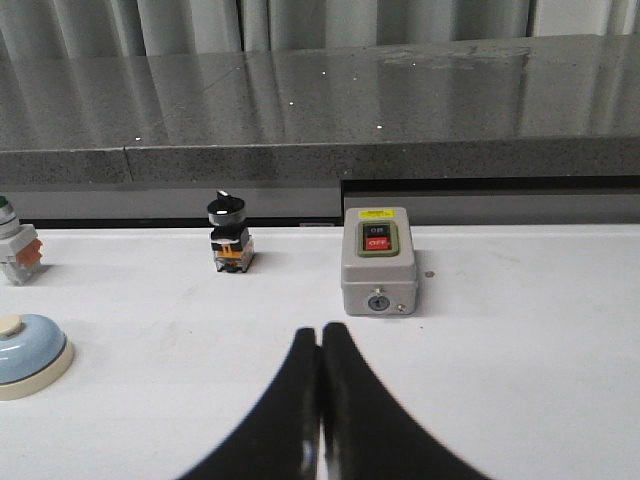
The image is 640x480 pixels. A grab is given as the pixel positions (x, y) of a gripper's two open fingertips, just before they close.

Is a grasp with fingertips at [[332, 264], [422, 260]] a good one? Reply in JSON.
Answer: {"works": true}

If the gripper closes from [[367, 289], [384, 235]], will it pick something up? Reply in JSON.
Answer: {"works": false, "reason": "too_narrow"}

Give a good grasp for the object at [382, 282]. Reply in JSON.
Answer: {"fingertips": [[331, 262], [423, 261]]}

